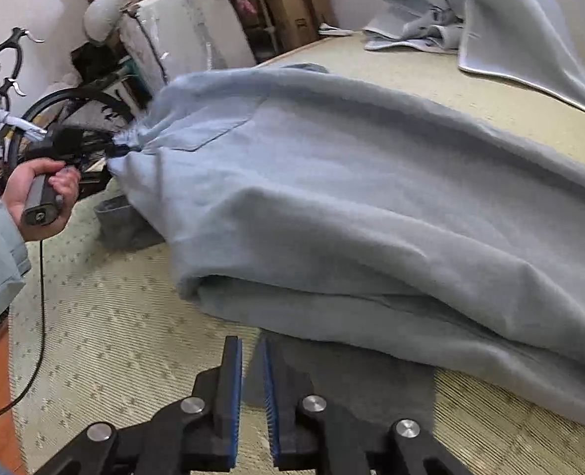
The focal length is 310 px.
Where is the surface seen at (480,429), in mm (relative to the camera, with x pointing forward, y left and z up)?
(142, -130, -119)

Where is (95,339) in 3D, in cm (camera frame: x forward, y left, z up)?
(24.4, 19.2, -9.8)

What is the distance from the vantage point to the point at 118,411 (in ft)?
0.617

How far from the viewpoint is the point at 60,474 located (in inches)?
1.48

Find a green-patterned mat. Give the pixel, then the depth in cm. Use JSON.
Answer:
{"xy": [117, 334], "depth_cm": 24.3}

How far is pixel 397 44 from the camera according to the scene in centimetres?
75.0

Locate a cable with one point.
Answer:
[41,319]

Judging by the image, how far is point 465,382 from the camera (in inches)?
6.59

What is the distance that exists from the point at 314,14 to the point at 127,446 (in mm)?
1430

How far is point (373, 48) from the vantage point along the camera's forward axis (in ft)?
2.636

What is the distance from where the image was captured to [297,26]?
1.099m

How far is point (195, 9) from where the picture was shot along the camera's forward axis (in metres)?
0.770

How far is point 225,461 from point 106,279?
30.9 centimetres

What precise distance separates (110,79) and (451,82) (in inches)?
53.08

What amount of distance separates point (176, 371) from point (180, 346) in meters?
0.022

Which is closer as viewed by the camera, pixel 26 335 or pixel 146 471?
pixel 146 471

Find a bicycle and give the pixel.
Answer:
(3, 120)

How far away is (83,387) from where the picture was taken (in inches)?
8.15

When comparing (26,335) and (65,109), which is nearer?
(26,335)

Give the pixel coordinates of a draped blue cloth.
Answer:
[523,17]

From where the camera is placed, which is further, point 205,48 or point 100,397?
point 205,48
